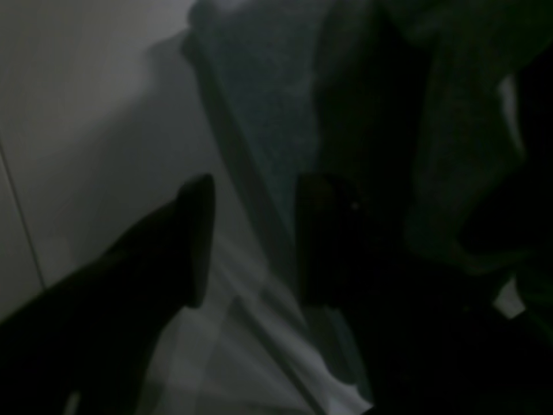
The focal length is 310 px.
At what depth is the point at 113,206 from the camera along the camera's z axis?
13.3 centimetres

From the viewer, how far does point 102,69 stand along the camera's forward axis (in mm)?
141

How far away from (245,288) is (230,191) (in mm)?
46

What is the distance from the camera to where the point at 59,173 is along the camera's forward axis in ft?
0.421

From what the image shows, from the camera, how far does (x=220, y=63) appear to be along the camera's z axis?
0.139m

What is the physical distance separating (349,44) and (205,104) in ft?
0.231

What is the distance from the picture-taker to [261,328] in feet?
0.483

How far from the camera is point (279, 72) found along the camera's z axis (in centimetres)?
14.1

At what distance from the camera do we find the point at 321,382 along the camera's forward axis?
0.501 ft

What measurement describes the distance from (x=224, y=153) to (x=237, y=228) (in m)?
0.036

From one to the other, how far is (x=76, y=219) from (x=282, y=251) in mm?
92

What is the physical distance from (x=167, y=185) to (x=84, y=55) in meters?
0.071

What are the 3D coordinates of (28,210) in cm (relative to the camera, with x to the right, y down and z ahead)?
(-10.1, 0.1, 12.3)

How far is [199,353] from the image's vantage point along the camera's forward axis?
13.8cm

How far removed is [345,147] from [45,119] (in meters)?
0.132

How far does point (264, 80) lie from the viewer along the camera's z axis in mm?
140

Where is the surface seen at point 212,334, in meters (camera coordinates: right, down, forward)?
(-0.029, 0.058, 0.141)

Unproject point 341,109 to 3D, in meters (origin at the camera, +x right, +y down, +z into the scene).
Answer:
(0.029, -0.044, 0.143)
